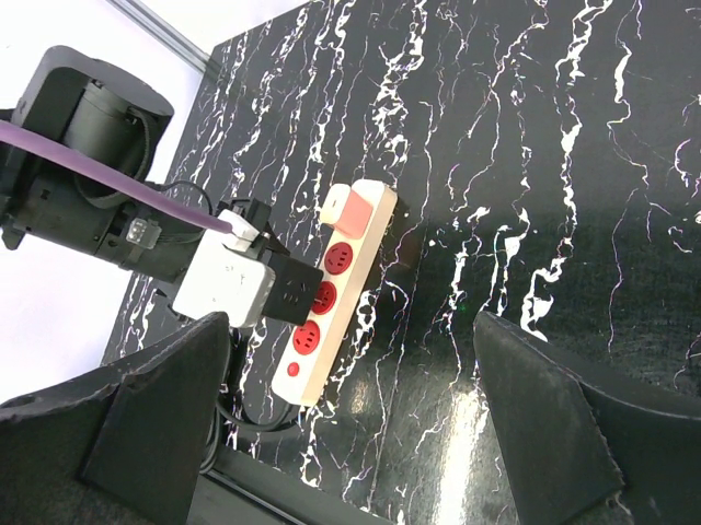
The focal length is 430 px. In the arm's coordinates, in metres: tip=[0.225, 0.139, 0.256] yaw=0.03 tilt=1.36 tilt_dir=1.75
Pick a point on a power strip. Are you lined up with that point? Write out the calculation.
Power strip: at (310, 354)
Where the gripper would land if lowered vertically: (537, 401)
Error right in the image ≈ -0.205 m
Error up in the image ≈ 0.061 m
Image right, in the arm's axes = (cos(yaw), sin(yaw)) = (cos(0.03), sin(0.03)) = (1.000, 0.030)
Image up, in the arm's axes = (-sin(yaw), cos(yaw)) = (-0.030, 1.000)
Move = error right × image right + error up × image up = -0.205 × (1.000, 0.030) + 0.061 × (-0.030, 1.000) = (-0.207, 0.055) m
Goal = tip + move = (0.225, 0.139) + (-0.207, 0.055) = (0.018, 0.194) m
Length of the move = √((-0.207)² + 0.055²) = 0.214 m
Lined up (within 0.02 m)? 0.214 ≥ 0.02, so no
